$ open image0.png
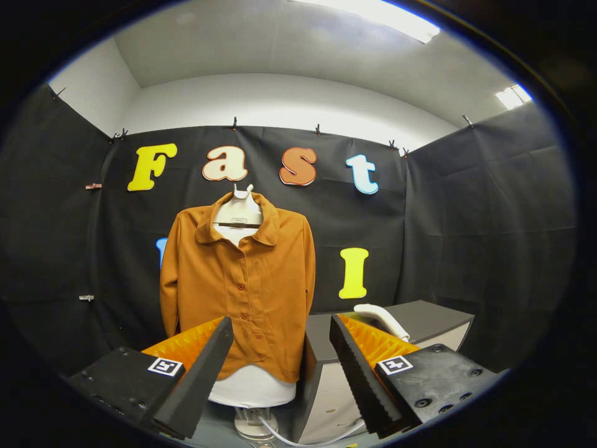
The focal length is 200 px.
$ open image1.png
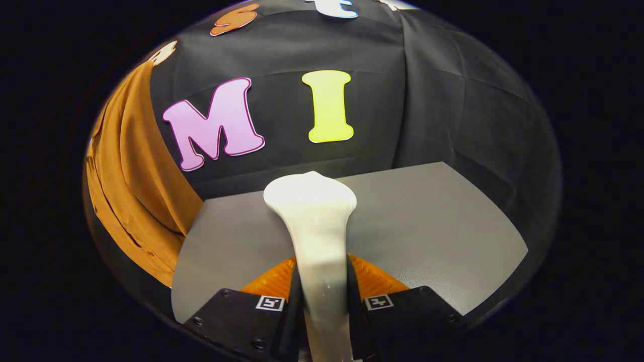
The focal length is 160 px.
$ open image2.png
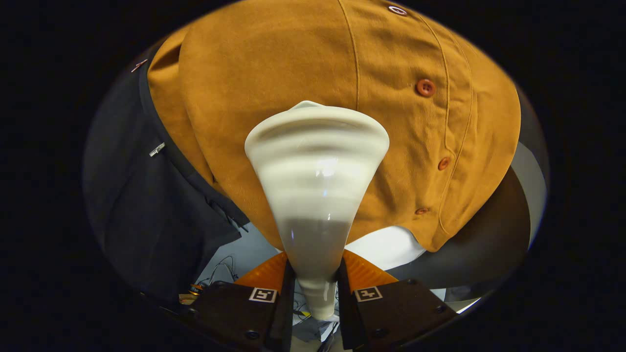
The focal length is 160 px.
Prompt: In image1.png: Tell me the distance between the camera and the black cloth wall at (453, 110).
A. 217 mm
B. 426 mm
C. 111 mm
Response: B

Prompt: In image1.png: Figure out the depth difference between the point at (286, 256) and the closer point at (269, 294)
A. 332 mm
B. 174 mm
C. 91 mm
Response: C

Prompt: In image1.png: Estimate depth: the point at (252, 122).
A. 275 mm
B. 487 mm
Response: B

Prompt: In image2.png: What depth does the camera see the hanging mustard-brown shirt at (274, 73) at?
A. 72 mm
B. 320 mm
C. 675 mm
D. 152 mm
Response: A

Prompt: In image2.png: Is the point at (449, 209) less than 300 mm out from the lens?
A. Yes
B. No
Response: A

